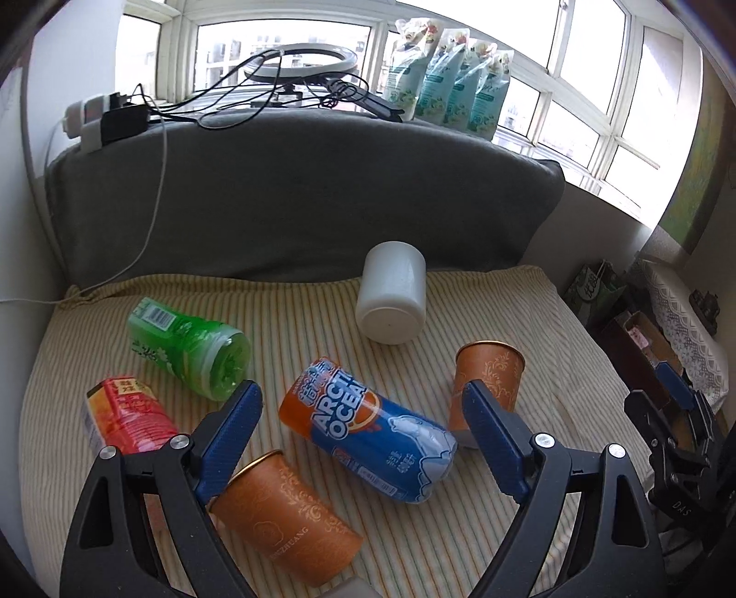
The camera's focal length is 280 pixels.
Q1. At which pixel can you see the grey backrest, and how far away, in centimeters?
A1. (299, 193), 31 cm

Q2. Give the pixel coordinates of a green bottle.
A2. (188, 347)

